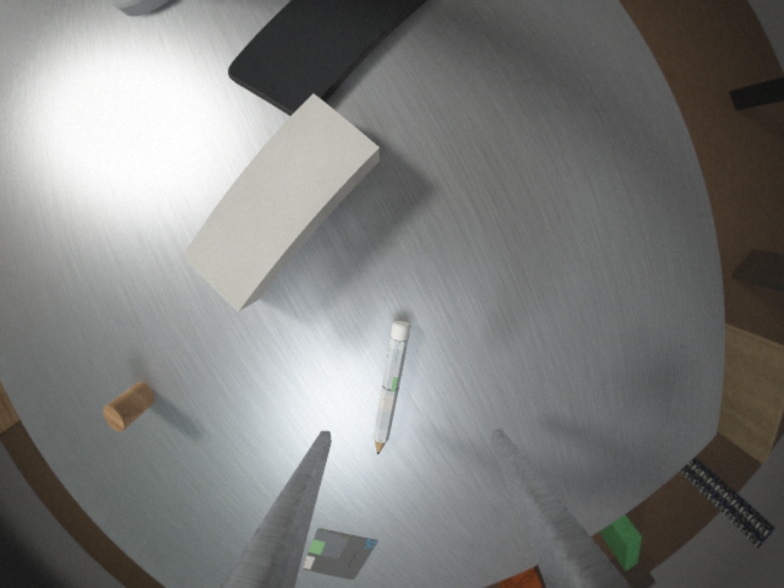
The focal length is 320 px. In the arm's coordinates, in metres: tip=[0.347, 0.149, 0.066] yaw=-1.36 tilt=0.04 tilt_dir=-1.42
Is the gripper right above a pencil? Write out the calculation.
Pencil: pixel (391, 382)
Where the gripper would land: (405, 391)
Gap right in the image: about -0.010 m
Gap up in the image: about 0.011 m
Image right, in the arm's axes = (cos(yaw), sin(yaw)) = (cos(-1.36), sin(-1.36)) = (0.209, -0.978)
Image up, in the arm's axes = (-sin(yaw), cos(yaw)) = (0.978, 0.209)
Move = gap right * image right + gap up * image up = -0.010 * (0.209, -0.978) + 0.011 * (0.978, 0.209) = (0.009, 0.012) m
Goal = tip + move = (0.347, 0.149) + (0.009, 0.012) = (0.356, 0.161) m
Distance to move = sqrt(0.009^2 + 0.012^2) = 0.015 m
Lined up (within 0.02 m)? 0.015 < 0.02, so yes
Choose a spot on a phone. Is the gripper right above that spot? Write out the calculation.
Phone: pixel (314, 48)
Where the gripper would land: (405, 391)
Gap right in the image: about -0.055 m
Gap up in the image: about 0.205 m
Image right, in the arm's axes = (cos(yaw), sin(yaw)) = (cos(-1.36), sin(-1.36)) = (0.209, -0.978)
Image up, in the arm's axes = (-sin(yaw), cos(yaw)) = (0.978, 0.209)
Move = gap right * image right + gap up * image up = -0.055 * (0.209, -0.978) + 0.205 * (0.978, 0.209) = (0.189, 0.097) m
Goal = tip + move = (0.347, 0.149) + (0.189, 0.097) = (0.536, 0.246) m
Distance to move = sqrt(0.189^2 + 0.097^2) = 0.212 m
Lined up (within 0.02 m)? 0.212 >= 0.02, so no
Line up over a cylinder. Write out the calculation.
Cylinder: pixel (129, 406)
Where the gripper would land: (405, 391)
Gap right in the image: about -0.191 m
Gap up in the image: about -0.012 m
Image right, in the arm's axes = (cos(yaw), sin(yaw)) = (cos(-1.36), sin(-1.36)) = (0.209, -0.978)
Image up, in the arm's axes = (-sin(yaw), cos(yaw)) = (0.978, 0.209)
Move = gap right * image right + gap up * image up = -0.191 * (0.209, -0.978) + (-0.012) * (0.978, 0.209) = (-0.052, 0.184) m
Goal = tip + move = (0.347, 0.149) + (-0.052, 0.184) = (0.295, 0.333) m
Distance to move = sqrt((-0.052)^2 + 0.184^2) = 0.191 m
Lined up before moving (within 0.02 m)? 0.191 >= 0.02, so no
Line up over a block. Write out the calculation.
Block: pixel (279, 201)
Where the gripper would land: (405, 391)
Gap right in the image: about -0.062 m
Gap up in the image: about 0.110 m
Image right, in the arm's axes = (cos(yaw), sin(yaw)) = (cos(-1.36), sin(-1.36)) = (0.209, -0.978)
Image up, in the arm's axes = (-sin(yaw), cos(yaw)) = (0.978, 0.209)
Move = gap right * image right + gap up * image up = -0.062 * (0.209, -0.978) + 0.110 * (0.978, 0.209) = (0.095, 0.084) m
Goal = tip + move = (0.347, 0.149) + (0.095, 0.084) = (0.442, 0.233) m
Distance to move = sqrt(0.095^2 + 0.084^2) = 0.127 m
Lined up before moving (within 0.02 m)? 0.127 >= 0.02, so no
